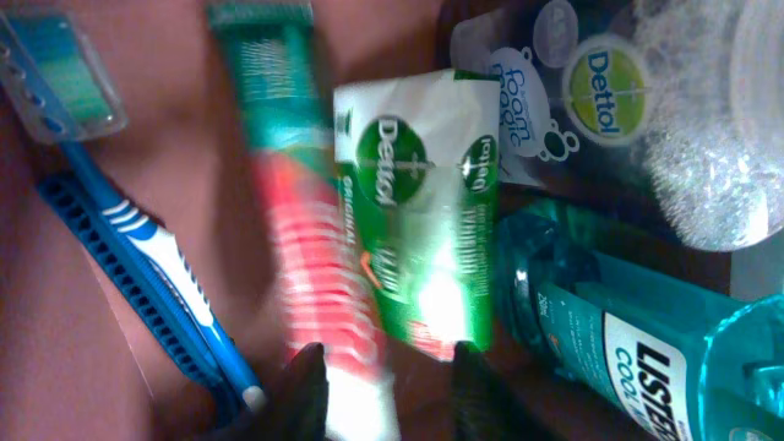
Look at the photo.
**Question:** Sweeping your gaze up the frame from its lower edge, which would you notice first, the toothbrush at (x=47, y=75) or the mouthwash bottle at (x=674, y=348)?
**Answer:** the mouthwash bottle

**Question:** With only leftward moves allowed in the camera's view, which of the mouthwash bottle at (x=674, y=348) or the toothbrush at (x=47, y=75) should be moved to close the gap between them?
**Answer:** the mouthwash bottle

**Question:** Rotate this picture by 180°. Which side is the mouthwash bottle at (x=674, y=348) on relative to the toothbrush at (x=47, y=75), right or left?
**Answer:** left

